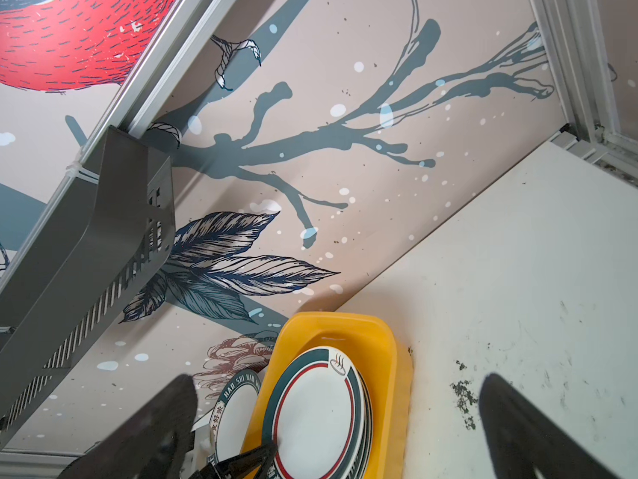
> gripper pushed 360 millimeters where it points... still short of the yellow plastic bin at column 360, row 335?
No
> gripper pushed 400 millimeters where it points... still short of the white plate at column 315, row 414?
No
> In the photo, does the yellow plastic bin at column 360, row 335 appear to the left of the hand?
No
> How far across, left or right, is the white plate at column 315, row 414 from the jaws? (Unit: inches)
left: 1.2
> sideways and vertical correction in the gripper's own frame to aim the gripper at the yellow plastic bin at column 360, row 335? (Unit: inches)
right: 1.6; down: 10.4
